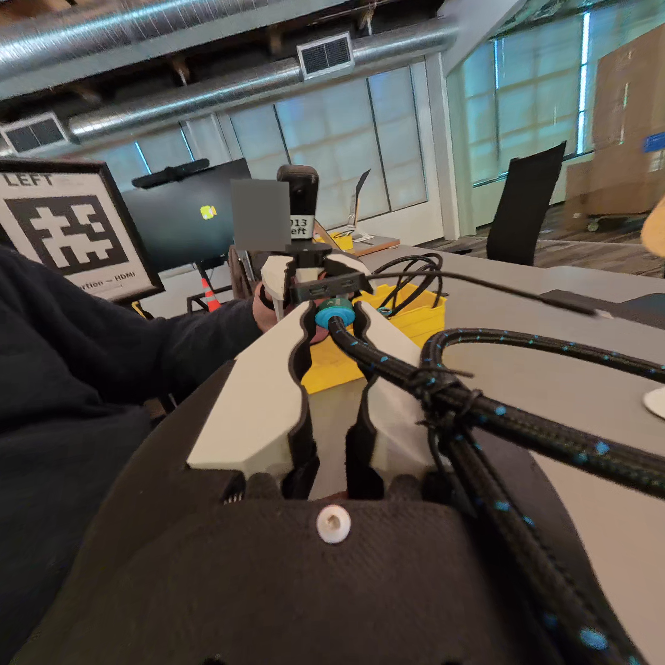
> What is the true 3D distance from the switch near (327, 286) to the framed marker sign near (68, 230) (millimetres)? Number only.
689
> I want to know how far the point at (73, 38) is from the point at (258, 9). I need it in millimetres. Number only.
1523
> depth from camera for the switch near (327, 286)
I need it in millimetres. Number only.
213
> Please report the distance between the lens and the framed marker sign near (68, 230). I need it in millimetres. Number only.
586
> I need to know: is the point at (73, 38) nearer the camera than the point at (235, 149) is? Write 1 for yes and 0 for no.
1
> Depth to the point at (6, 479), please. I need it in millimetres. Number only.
200
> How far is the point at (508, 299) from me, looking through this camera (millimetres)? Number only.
649
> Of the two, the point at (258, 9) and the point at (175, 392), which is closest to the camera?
point at (175, 392)
